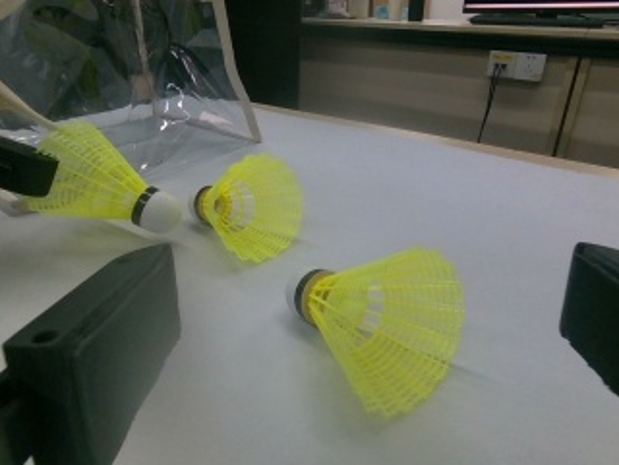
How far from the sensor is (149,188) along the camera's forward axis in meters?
0.267

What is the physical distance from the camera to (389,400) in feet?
0.547

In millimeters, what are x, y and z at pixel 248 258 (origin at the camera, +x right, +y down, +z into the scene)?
(-37, 16, 258)

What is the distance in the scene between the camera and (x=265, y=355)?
0.192m

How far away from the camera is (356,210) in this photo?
320 mm

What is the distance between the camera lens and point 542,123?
135.9 centimetres

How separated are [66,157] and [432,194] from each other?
0.857 ft

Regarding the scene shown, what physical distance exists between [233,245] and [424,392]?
0.492 ft

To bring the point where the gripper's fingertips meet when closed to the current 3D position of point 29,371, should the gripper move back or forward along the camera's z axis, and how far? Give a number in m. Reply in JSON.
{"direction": "back", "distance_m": 0.057}

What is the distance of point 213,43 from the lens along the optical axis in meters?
0.417

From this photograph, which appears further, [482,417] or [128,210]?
[128,210]

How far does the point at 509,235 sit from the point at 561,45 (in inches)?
50.92

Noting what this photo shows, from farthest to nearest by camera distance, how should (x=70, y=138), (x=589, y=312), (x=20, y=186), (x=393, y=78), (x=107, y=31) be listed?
(x=393, y=78) > (x=107, y=31) > (x=70, y=138) > (x=20, y=186) > (x=589, y=312)

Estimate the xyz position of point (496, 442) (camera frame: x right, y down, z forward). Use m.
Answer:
(0.069, 0.078, 0.150)

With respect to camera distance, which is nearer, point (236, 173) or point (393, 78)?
point (236, 173)

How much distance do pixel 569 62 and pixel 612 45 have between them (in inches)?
4.46

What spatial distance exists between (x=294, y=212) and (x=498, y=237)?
0.457 feet

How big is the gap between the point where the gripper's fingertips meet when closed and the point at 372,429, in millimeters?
81

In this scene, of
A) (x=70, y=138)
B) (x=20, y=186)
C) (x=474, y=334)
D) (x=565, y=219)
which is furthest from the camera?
(x=565, y=219)

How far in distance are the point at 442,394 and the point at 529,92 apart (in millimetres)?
1463

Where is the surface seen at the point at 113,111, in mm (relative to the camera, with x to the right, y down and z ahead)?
(-176, -109, 385)

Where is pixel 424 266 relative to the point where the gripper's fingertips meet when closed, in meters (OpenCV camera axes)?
(0.032, 0.005, 0.056)

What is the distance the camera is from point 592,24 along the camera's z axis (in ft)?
4.092

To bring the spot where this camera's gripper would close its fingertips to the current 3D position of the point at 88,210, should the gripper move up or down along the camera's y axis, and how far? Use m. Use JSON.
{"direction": "up", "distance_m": 0.022}

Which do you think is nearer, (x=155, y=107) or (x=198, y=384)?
(x=198, y=384)

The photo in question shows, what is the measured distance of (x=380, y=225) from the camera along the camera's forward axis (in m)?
0.298

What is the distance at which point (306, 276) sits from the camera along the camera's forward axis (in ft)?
0.657
